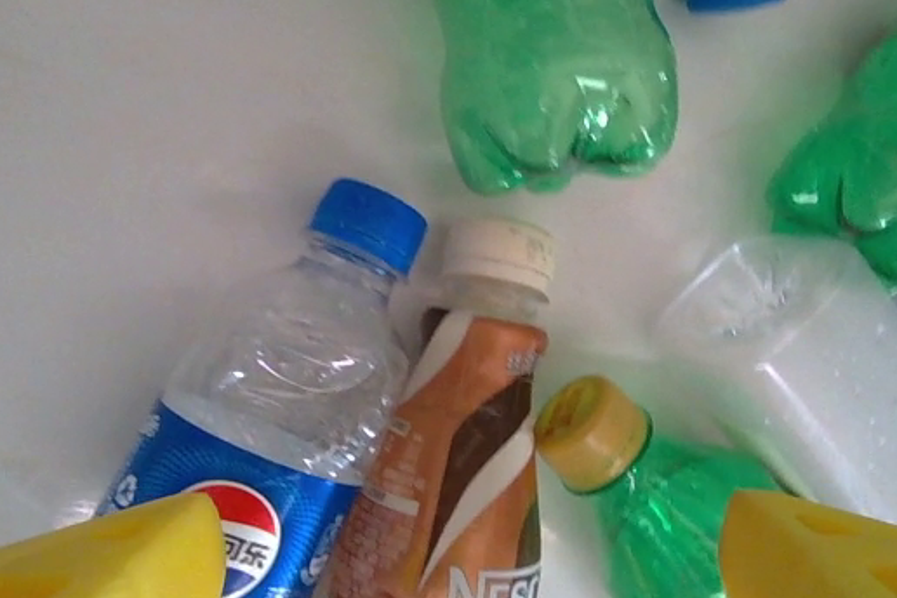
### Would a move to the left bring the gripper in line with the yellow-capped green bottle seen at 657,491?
No

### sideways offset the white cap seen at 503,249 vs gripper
0.010 m right

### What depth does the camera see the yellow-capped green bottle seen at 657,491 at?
0.191 m

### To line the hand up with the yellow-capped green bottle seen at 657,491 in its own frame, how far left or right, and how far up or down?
0.053 m right, then 0.066 m down

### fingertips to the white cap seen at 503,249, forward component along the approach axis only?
0.104 m

